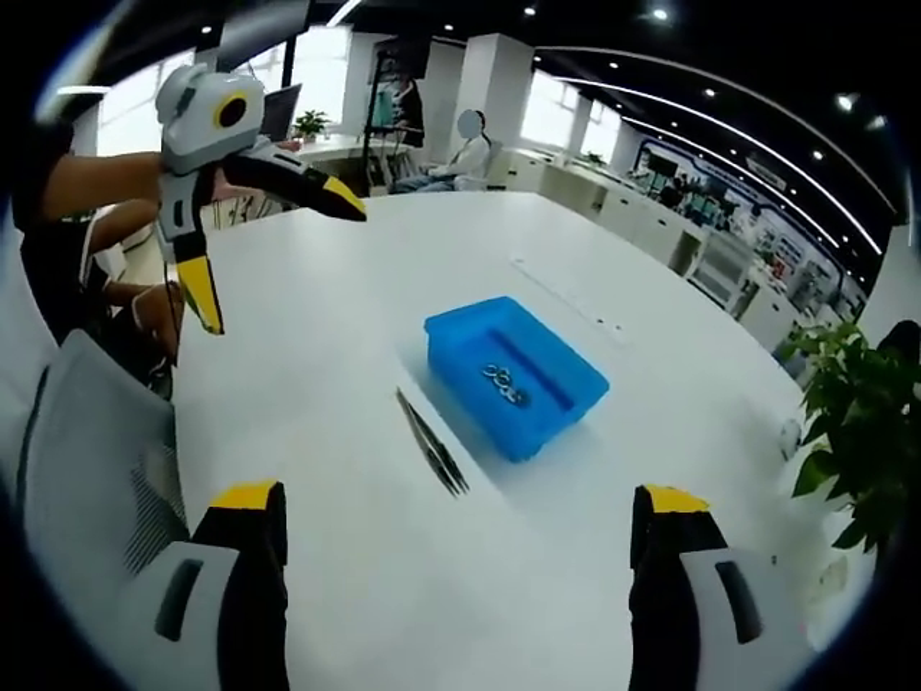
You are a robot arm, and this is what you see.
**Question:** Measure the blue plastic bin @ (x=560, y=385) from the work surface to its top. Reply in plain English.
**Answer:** It stands 2.0 inches high.

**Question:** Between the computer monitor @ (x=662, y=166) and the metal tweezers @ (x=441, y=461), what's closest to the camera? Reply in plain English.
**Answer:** It looks like the metal tweezers is nearer.

